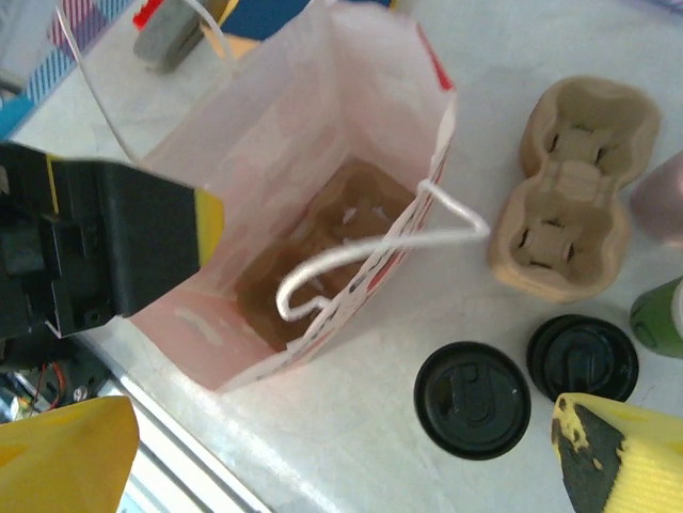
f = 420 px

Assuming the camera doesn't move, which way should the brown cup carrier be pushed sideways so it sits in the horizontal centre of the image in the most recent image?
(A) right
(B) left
(B) left
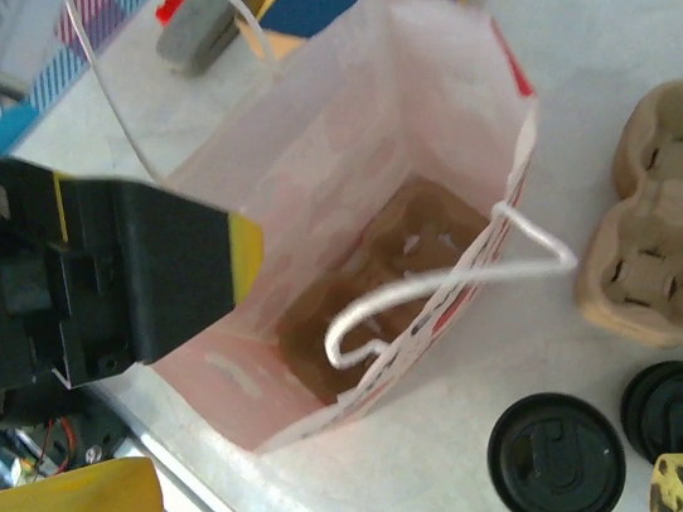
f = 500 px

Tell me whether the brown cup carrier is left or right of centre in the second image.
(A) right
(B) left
(A) right
